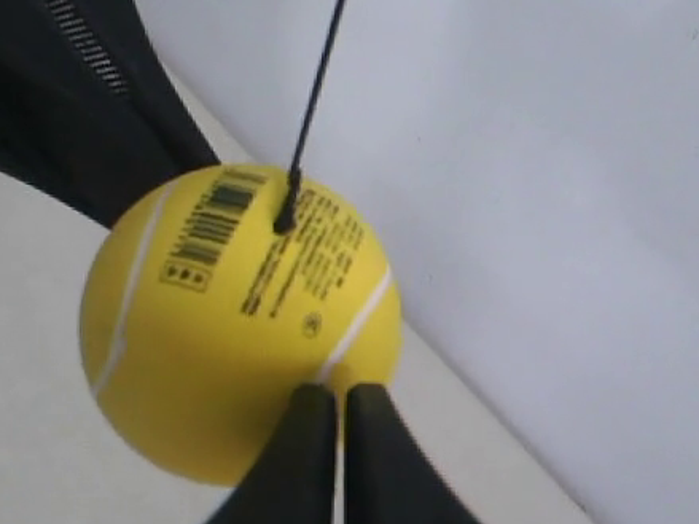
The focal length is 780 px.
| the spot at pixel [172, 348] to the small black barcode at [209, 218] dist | 1.9 centimeters |
